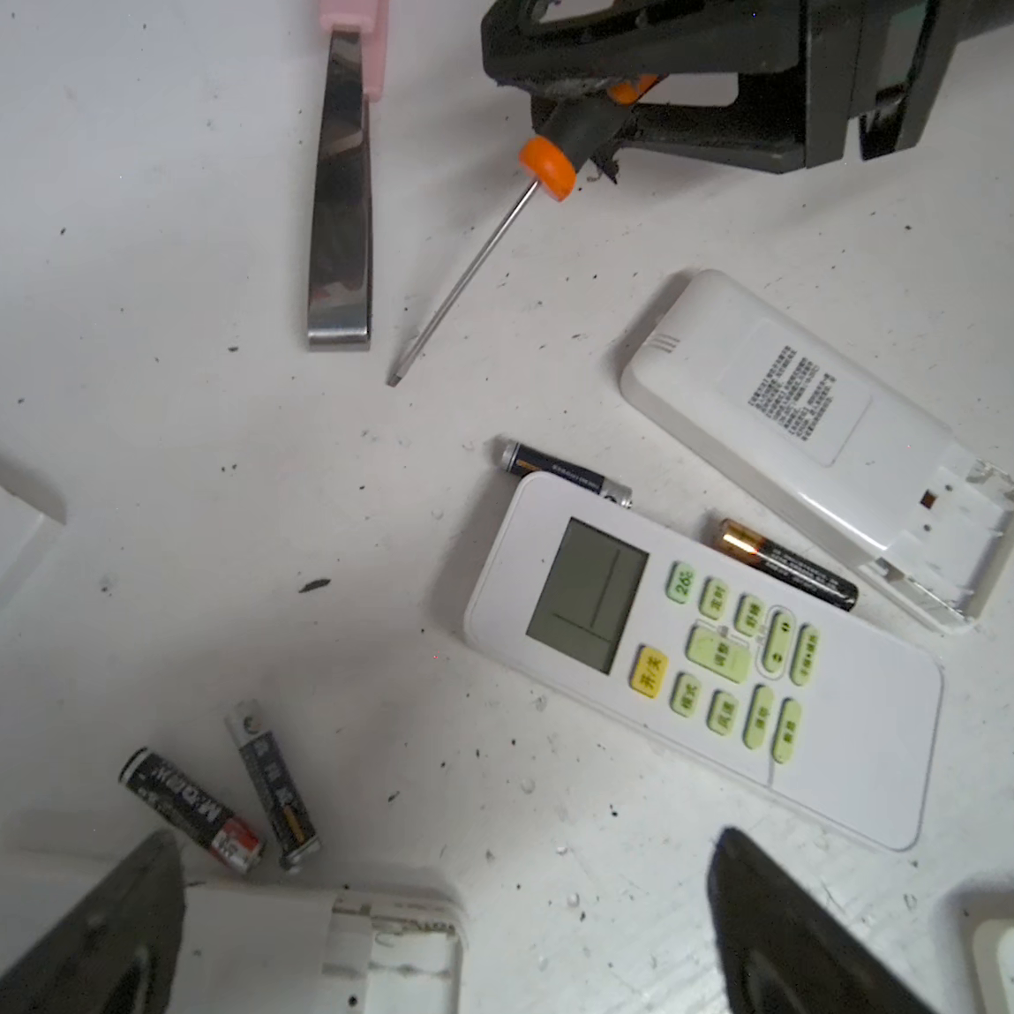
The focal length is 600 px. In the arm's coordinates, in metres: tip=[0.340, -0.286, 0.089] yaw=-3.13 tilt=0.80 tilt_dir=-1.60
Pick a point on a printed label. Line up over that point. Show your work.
Printed label: at (817, 430)
Where the gripper would land: (424, 808)
Offset right in the image ≈ 0.123 m
Offset up in the image ≈ 0.101 m
Image right, in the arm's axes = (cos(yaw), sin(yaw)) = (cos(-3.13), sin(-3.13)) = (-1.000, -0.012)
Image up, in the arm's axes = (-sin(yaw), cos(yaw)) = (0.012, -1.000)
Move = offset right × image right + offset up × image up = 0.123 × (-1.000, -0.012) + 0.101 × (0.012, -1.000) = (-0.122, -0.102) m
Target = tip + move = (0.340, -0.286) + (-0.122, -0.102) = (0.218, -0.388) m
Distance to move = √((-0.122)² + (-0.102)²) = 0.159 m
Lined up to begin with (within 0.02 m)? 0.159 ≥ 0.02, so no
